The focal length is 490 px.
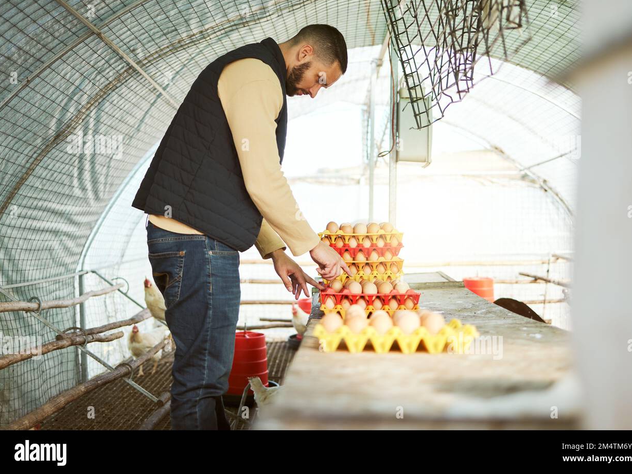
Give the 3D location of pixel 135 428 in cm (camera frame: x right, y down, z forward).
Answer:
(-151, 160, 412)

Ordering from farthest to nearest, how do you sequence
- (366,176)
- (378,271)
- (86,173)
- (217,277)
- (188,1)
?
(366,176) > (86,173) > (188,1) > (378,271) > (217,277)

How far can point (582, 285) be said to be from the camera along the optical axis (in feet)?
3.29

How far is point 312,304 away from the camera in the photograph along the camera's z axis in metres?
3.32

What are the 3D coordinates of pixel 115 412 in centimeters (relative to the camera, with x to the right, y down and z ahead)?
(-190, 166, 466)

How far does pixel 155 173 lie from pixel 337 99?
7.89 m

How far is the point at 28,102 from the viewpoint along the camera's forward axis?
3.27m

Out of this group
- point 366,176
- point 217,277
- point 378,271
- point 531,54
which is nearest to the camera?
point 217,277

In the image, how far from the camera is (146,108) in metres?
4.84

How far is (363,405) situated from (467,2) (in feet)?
6.77

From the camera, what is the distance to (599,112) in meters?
0.98

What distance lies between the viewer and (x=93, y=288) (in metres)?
5.78

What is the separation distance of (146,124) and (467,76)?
3583 millimetres

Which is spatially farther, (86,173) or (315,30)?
(86,173)

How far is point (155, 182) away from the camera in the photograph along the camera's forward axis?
6.39 ft

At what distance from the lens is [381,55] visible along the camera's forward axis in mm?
7137

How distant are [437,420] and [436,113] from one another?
8670 mm

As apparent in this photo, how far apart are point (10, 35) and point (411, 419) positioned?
9.87 feet

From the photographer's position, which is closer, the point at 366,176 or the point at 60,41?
the point at 60,41

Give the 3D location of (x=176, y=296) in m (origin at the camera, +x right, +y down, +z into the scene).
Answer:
(-0.54, 0.23, 1.90)

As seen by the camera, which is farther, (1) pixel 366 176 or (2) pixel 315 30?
(1) pixel 366 176

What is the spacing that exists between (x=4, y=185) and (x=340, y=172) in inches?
285

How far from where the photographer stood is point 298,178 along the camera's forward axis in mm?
9723
